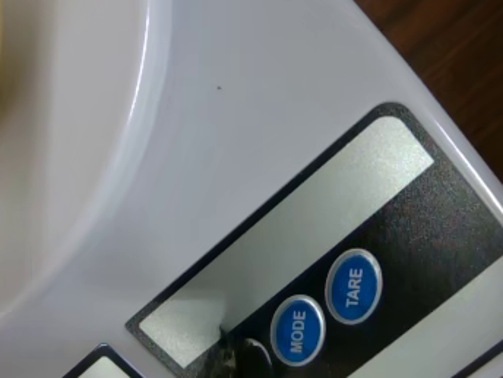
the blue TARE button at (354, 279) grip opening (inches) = 0.4
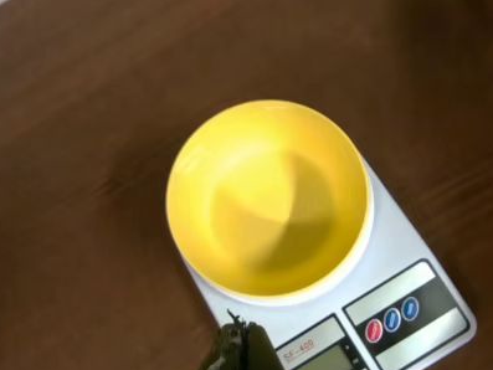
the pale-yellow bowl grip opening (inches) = 4.7
